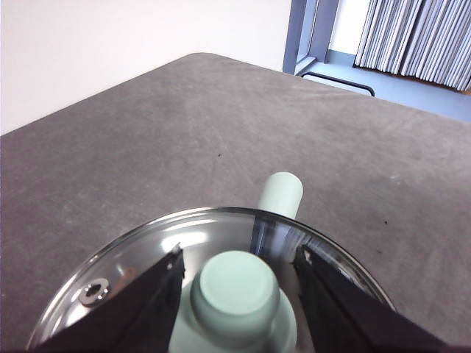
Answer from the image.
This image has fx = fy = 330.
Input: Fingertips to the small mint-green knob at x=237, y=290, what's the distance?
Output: The small mint-green knob at x=237, y=290 is 0.014 metres away.
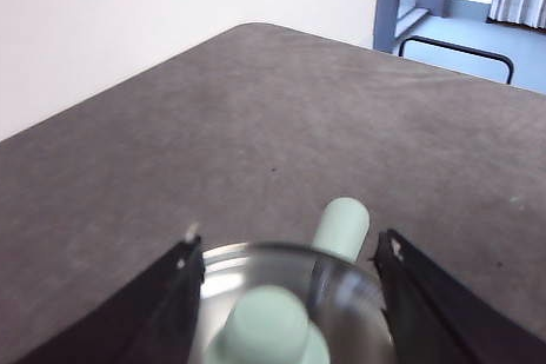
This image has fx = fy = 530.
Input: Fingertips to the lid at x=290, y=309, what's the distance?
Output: The lid at x=290, y=309 is 0.090 metres away.
